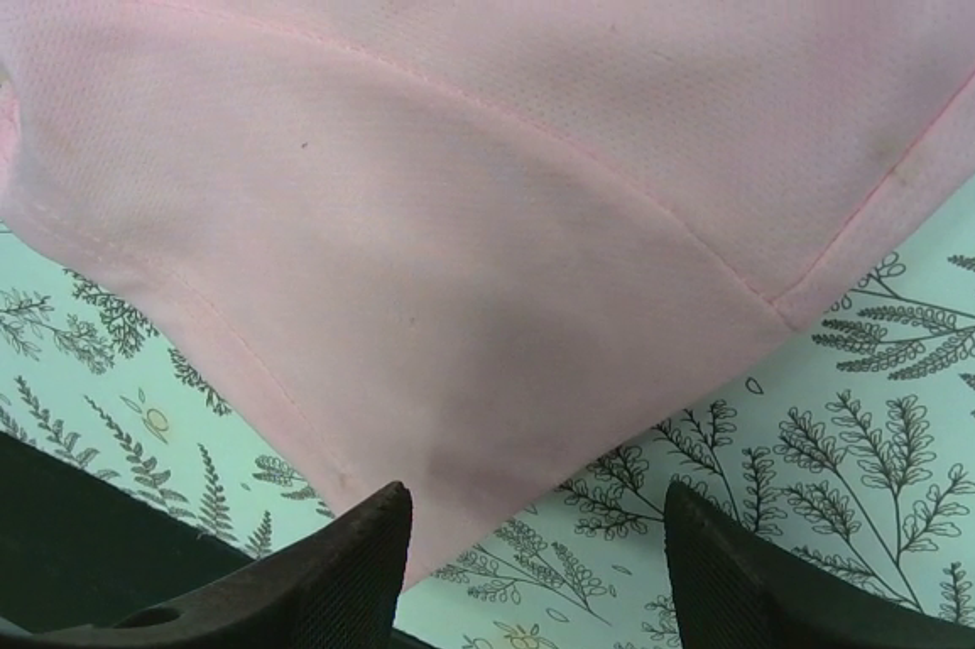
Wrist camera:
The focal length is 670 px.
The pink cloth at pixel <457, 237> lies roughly fifty-nine millimetres from the fingertips.
